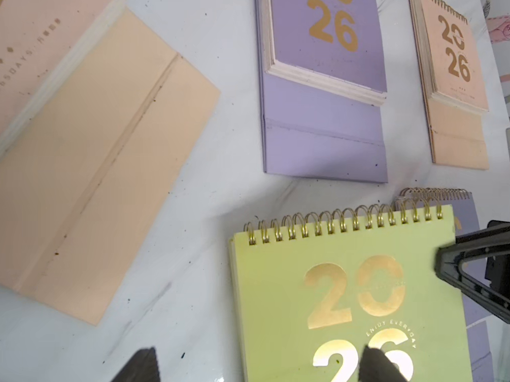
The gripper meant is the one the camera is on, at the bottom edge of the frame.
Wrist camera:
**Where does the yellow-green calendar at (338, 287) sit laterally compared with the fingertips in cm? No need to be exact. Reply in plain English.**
Should be 5 centimeters right.

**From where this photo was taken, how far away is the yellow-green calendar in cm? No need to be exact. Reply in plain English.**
Close to 21 centimeters.

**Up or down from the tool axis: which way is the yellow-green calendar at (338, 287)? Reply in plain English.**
You'd move down.

